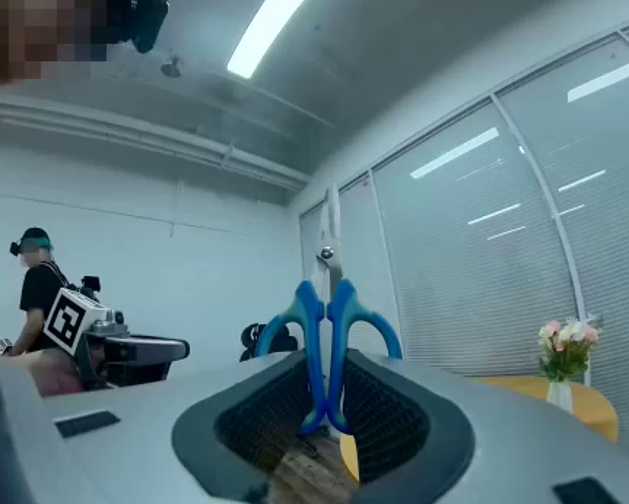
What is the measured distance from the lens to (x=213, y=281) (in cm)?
203.5

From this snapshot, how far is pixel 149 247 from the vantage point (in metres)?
1.771

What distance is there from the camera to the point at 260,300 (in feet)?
7.356

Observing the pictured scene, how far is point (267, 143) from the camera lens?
253.5 cm

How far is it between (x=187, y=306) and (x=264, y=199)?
4.798ft

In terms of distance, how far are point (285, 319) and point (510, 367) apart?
1405 mm

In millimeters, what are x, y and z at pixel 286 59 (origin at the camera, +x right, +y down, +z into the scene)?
(-290, -1864, 1713)

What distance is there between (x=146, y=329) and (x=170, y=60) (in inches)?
81.99

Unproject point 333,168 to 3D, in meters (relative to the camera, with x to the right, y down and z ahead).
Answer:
(0.188, -0.839, 2.126)

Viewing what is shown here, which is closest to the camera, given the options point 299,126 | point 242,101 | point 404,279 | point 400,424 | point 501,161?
point 400,424

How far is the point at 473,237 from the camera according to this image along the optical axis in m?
1.104

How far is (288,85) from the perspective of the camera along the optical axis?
77.73 inches

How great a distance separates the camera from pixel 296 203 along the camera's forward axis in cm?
259.3

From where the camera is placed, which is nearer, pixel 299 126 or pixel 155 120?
pixel 155 120

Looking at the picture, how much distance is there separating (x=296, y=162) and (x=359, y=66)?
1347mm

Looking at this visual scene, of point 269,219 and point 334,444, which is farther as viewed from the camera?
point 269,219

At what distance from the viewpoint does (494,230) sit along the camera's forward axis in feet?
3.315
